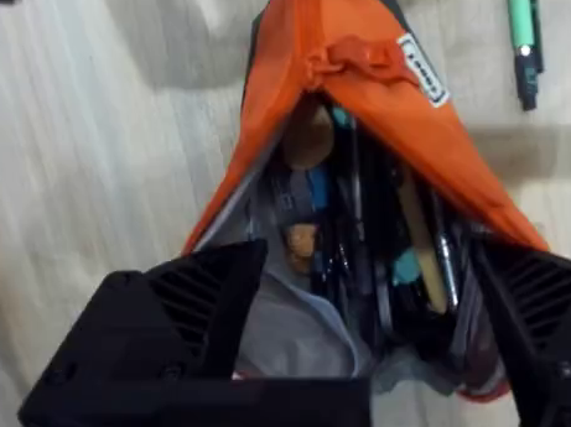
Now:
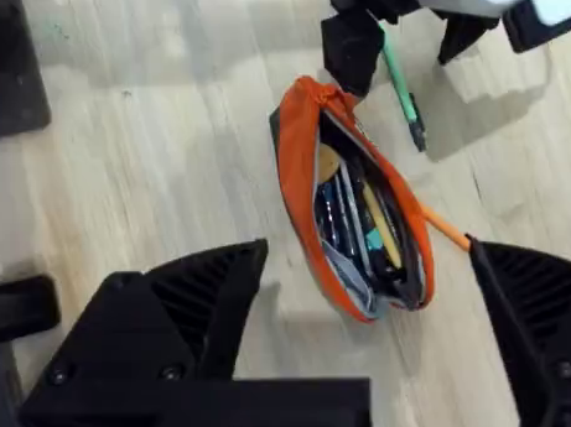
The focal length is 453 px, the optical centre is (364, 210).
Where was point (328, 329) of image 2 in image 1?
hidden
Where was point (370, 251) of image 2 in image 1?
[395, 288]
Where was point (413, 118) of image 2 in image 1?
[526, 44]
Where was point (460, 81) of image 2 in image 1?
out of view
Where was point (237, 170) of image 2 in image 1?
[207, 113]
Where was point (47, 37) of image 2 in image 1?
out of view
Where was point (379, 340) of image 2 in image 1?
[397, 394]
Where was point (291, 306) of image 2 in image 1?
hidden
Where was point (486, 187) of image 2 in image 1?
out of view
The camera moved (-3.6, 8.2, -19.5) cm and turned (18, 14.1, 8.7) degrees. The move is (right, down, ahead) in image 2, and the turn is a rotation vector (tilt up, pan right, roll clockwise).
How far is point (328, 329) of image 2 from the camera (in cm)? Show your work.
Match in image 1: hidden, so can't triangulate
Depth ≈ 43.2 cm
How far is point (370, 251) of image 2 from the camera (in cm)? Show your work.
Match in image 1: (395, 288)
Lens distortion: small
Corrected for the turn = (395, 288) rotated by (-18, -14.1, -8.7) degrees = (304, 453)
Shift in y = 453 - 251 = 202 px
Pixels from centre = 453 - 210 = 243 px
Depth = (focal length · move down - pixels from centre · move ahead) / shift = (453 · 8.2 - 243 · (-19.5)) / 202 = (3714.6 - (-4738.5)) / 202 = 8453.1 / 202 = 41.8 cm
